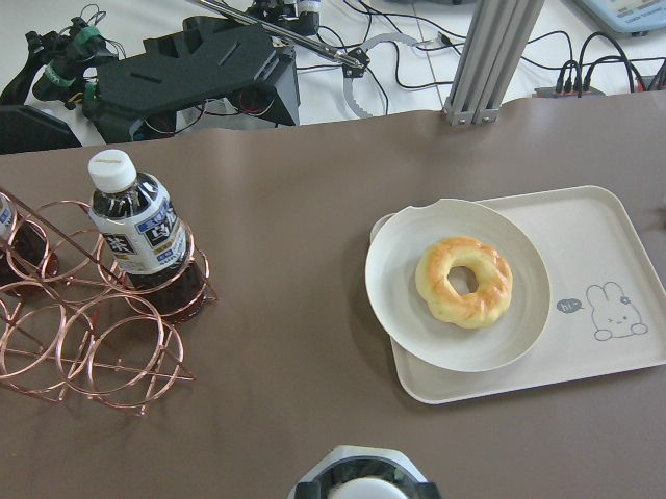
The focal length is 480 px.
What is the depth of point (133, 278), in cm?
43.8
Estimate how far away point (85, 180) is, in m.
0.614
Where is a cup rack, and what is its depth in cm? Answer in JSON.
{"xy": [86, 335], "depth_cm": 52.0}
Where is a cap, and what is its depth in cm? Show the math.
Location: (111, 171)
Endpoints: (102, 151), (121, 190)
Span in the image = sqrt((121 - 102)**2 + (190 - 151)**2) = 43 px
Physical span ~ 3.2 cm
Depth = focal length * physical span / span in the image = 480 * 3.2 / 43 = 35.7 cm
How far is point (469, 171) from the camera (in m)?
0.612
